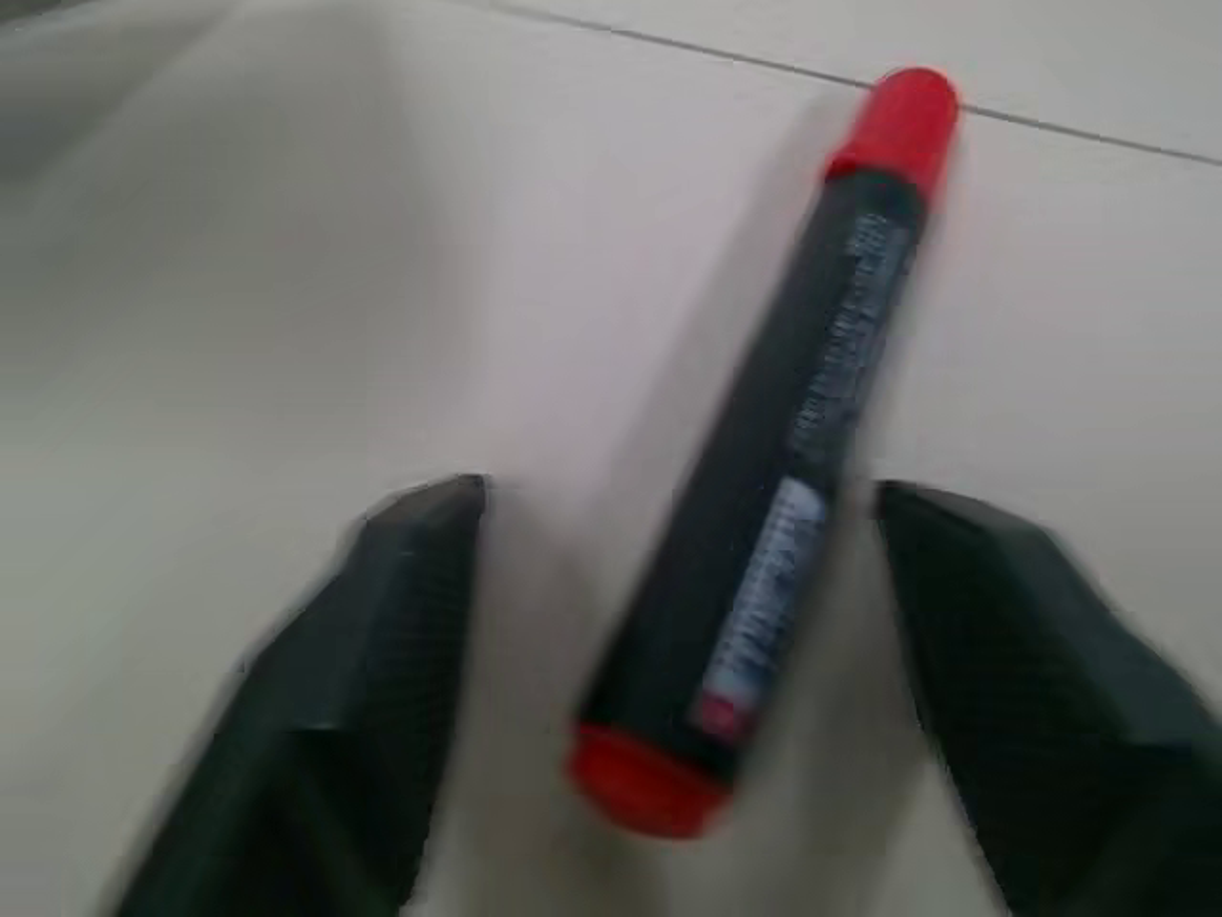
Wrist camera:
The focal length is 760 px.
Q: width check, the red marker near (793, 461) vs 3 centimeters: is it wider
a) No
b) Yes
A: a
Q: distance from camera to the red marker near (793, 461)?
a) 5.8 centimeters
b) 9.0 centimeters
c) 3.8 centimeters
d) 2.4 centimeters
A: b
